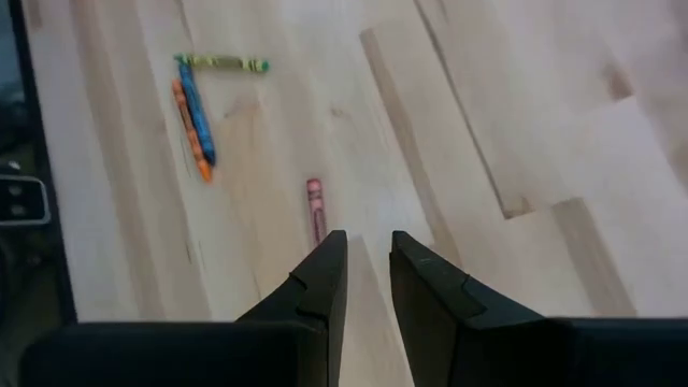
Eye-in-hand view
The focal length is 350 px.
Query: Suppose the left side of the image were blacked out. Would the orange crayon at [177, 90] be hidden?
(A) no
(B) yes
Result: (B) yes
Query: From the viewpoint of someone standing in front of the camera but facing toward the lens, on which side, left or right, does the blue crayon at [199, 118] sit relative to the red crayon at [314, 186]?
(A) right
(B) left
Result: (A) right
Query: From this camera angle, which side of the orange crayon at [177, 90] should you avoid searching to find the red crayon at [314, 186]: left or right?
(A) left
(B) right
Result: (A) left
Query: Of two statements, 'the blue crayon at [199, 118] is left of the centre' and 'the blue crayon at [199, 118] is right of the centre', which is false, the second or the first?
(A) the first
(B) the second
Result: (B) the second
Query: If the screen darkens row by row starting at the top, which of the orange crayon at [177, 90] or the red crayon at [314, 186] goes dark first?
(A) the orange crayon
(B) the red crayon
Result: (A) the orange crayon
